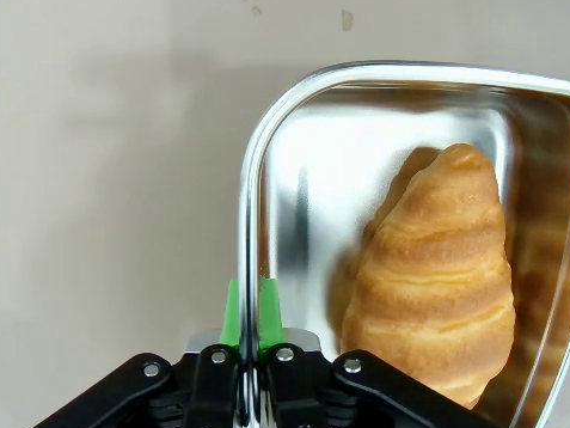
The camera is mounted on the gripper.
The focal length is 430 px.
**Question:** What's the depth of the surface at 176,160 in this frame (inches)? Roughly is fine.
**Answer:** About 10 in.

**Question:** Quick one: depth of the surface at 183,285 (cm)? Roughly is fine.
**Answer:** Close to 27 cm.

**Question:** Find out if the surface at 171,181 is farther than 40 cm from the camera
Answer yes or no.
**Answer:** no

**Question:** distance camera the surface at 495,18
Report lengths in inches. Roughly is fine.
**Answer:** Depth: 10 in.

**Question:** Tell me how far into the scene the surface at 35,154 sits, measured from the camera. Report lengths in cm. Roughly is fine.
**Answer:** It's 24 cm away.

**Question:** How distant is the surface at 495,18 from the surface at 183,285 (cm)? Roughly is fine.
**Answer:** My estimate is 27 cm.

